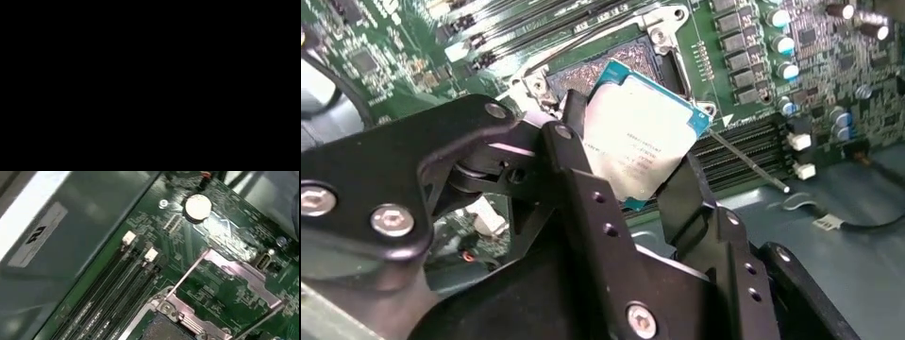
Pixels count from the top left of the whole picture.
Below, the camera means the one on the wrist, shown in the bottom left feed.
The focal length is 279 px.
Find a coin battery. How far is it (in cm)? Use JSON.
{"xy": [197, 205], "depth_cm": 21.9}
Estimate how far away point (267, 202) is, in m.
0.242
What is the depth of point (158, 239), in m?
0.223
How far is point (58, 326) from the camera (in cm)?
21.8
